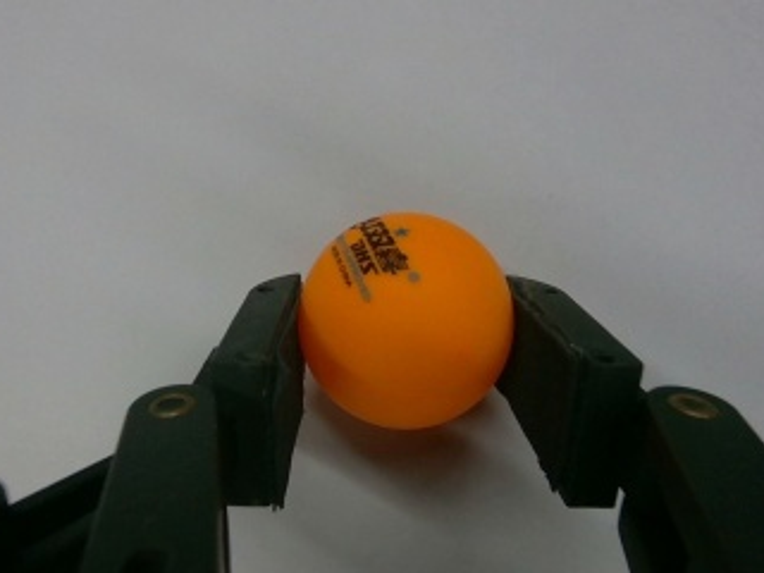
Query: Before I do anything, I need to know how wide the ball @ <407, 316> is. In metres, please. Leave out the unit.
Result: 0.033
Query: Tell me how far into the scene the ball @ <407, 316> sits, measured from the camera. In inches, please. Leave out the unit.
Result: 2.7
